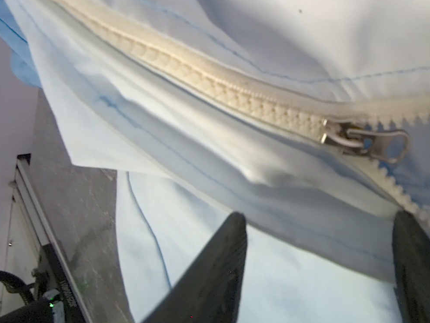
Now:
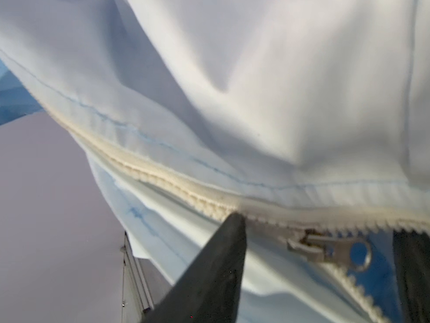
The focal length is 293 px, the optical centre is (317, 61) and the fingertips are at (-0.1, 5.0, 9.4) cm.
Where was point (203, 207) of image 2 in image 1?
[220, 92]
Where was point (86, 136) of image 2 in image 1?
out of view
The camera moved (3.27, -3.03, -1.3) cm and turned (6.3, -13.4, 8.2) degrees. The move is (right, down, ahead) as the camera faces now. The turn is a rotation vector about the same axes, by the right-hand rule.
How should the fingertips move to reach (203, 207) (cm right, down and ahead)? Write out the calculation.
Match in image 1: (220, 92)
Lens distortion: small
With the camera's turn undone = (220, 92) rotated by (-6.3, 13.4, -8.2) degrees = (298, 131)
Disparity in x = 298 − 203 = 95 px
Pixels from centre = 298 − 317 = -19 px
Depth = (focal length × move right − pixels from centre × move ahead) ÷ disparity = (293 × 3.27 − (-19) × (-1.3)) ÷ 95 = (958.11 − 24.7) ÷ 95 = 933.41 ÷ 95 = 9.8 cm
Right of the camera ≈ -3.9 cm
Down from the camera ≈ 4.6 cm
From the fingertips = (right, down, depth) − fingertips = (-3.9, 4.6, 9.8) − (-0.1, 5.0, 9.4) = (-3.8, -0.4, 0.4) cm
Between the fingers? maybe
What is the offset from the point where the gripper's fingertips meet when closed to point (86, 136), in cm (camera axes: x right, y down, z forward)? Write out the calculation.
Match in image 1: out of view, so can't triangulate
Estimated depth ≈ 10.9 cm
Right of the camera ≈ -8.6 cm
Down from the camera ≈ 2.6 cm
From the fingertips = (right, down, depth) − fingertips = (-8.6, 2.6, 10.9) − (-0.1, 5.0, 9.4) = (-8.5, -2.4, 1.5) cm
Between the fingers? no
